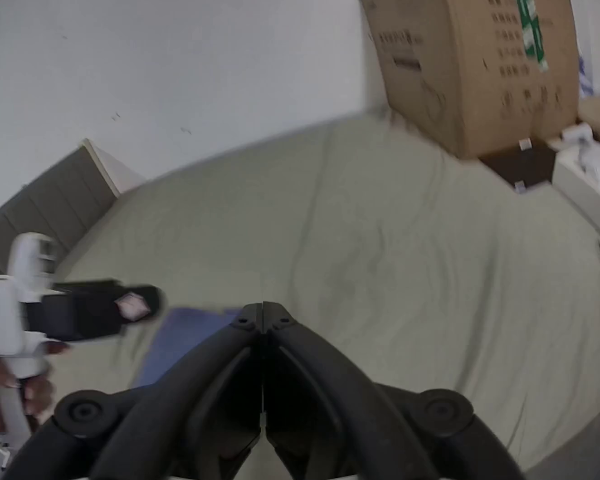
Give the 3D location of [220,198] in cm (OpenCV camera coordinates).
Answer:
(-24.4, -12.6, 75.9)

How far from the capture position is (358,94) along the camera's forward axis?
0.985 meters

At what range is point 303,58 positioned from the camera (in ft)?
2.868

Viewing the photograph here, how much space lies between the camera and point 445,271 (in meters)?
0.371

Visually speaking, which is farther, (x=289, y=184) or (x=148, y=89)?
(x=148, y=89)

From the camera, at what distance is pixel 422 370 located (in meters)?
0.278

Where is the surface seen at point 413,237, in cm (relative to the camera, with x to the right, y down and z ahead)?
(20.4, 0.0, 44.0)

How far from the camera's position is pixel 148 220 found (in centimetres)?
80.0

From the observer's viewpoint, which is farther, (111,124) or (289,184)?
(111,124)

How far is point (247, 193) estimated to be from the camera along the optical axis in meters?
0.735

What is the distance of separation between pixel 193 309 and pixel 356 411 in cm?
45.7

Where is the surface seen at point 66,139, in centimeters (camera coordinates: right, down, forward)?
(-133.2, -53.7, 97.1)

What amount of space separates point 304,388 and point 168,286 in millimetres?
528

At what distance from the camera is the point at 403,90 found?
77.0 centimetres

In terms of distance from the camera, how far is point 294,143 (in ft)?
3.060

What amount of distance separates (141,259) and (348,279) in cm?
55.0

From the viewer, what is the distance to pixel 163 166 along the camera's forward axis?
1.150 meters

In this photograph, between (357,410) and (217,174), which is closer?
(357,410)

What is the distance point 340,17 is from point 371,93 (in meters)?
0.355

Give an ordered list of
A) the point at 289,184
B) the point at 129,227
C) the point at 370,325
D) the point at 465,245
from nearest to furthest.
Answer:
the point at 370,325 → the point at 465,245 → the point at 289,184 → the point at 129,227

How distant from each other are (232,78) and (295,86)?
10.86 inches

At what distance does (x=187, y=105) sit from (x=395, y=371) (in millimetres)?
1192

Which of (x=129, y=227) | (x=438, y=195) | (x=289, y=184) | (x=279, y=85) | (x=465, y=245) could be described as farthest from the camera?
(x=279, y=85)
